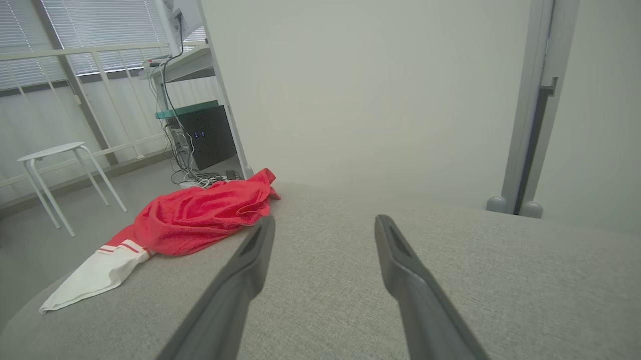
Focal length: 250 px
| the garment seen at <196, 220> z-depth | 351 mm |
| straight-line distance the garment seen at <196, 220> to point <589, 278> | 436 mm |
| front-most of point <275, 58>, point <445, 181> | point <445, 181> |
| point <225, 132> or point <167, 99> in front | point <167, 99> |
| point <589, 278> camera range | 201 mm |
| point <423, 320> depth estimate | 64 mm |
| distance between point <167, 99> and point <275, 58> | 1170 mm |
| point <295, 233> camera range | 327 mm |
